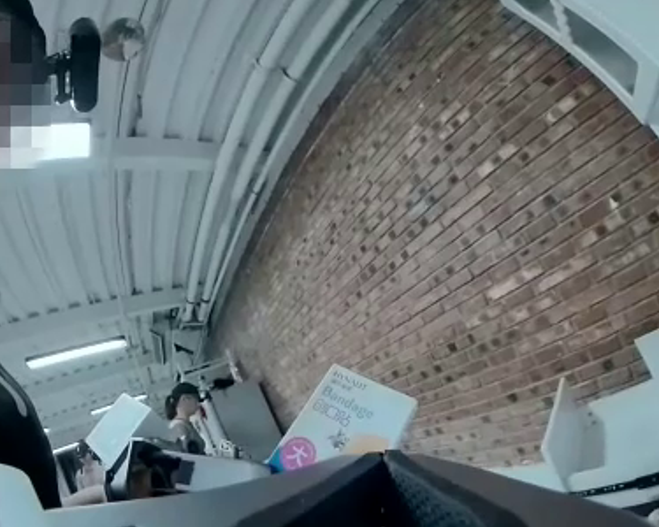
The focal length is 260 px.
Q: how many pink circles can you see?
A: there's one pink circle.
Q: From where this photo was taken, how far away is pixel <248, 192>? Roughly is fine.
A: 2.05 metres.
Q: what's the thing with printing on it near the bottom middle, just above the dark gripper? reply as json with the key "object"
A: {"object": "bandage box"}
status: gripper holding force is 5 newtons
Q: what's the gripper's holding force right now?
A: the holding force is 5 newtons.
Q: Which one's nearer, the box @ <341, 411> or pixel <134, 336>?
A: The box @ <341, 411>.
Q: Distance from camera: which is greater, pixel <255, 443> or pixel <426, 431>?
A: Pixel <255, 443>.
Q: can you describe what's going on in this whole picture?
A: it's a tilted indoor view of a room with a big brick wall and a white ribbed ceiling with pipes and strip lights. a pale bandage box sits near the bottom, just behind the dark gripper. someone in a dark cap is in the background on the left.
